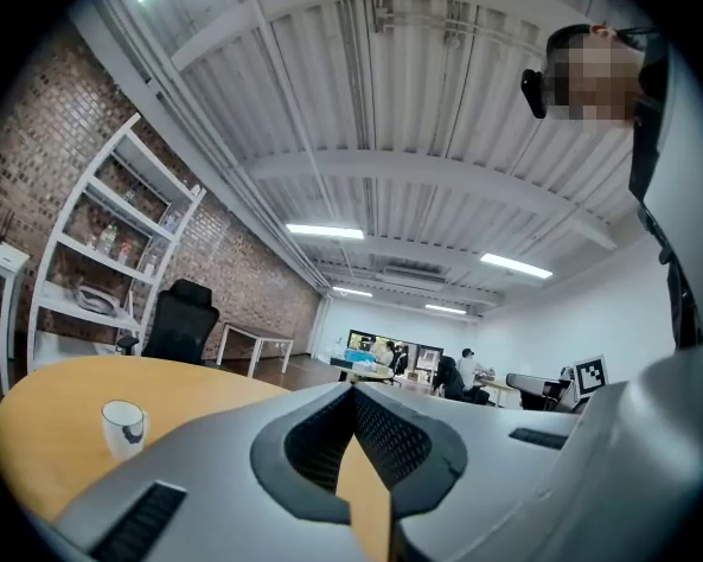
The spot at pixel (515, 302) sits 11 feet from the camera.
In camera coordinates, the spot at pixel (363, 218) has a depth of 9 feet.
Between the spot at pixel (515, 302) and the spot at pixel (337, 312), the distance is 15 feet.
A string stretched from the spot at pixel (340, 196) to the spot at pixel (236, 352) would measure 10 feet.
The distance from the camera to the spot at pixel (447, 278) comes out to 13 feet.
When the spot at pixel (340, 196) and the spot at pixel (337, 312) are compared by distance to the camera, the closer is the spot at pixel (340, 196).
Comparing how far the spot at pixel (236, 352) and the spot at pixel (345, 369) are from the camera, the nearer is the spot at pixel (345, 369).
